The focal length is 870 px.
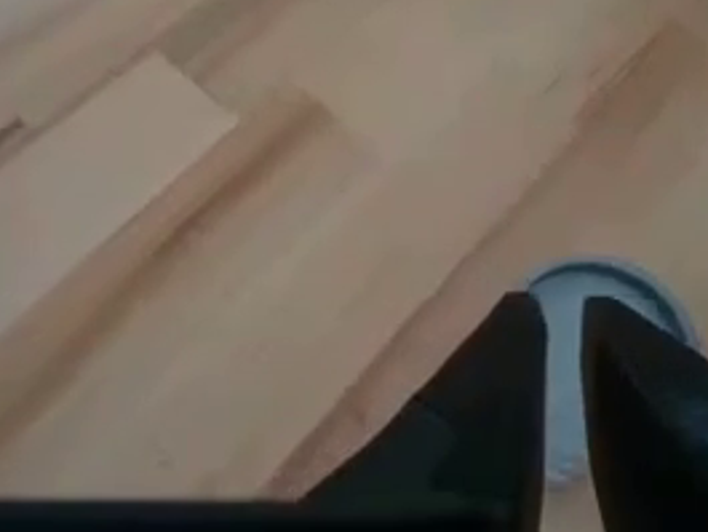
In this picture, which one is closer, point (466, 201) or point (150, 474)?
point (150, 474)

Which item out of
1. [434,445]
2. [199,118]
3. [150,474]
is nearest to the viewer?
[434,445]

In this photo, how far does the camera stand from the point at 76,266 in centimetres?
29.8

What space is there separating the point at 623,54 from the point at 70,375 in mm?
239

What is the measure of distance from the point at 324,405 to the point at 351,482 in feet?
0.761

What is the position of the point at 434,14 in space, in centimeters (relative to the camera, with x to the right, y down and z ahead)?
(3.2, -10.0, 33.9)

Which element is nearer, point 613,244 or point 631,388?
point 631,388

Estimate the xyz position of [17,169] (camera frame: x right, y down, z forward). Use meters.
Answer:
(-0.110, -0.033, 0.305)

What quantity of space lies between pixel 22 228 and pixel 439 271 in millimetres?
138

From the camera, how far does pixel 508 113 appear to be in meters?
0.331

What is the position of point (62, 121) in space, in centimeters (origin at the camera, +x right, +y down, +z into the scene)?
(-9.8, -5.0, 31.1)

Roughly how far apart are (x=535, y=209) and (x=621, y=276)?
0.227 feet

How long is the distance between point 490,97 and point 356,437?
13.7 cm

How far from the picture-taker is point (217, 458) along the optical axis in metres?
0.286

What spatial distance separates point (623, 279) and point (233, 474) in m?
0.136

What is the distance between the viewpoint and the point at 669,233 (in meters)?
0.324

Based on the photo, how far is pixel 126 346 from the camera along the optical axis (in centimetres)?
29.3

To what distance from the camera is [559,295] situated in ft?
0.832

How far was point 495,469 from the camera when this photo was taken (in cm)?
6.3

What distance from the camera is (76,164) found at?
307 mm

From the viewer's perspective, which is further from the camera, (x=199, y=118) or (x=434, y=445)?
(x=199, y=118)

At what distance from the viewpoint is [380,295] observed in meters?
0.305

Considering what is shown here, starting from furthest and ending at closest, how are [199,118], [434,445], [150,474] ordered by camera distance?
[199,118]
[150,474]
[434,445]
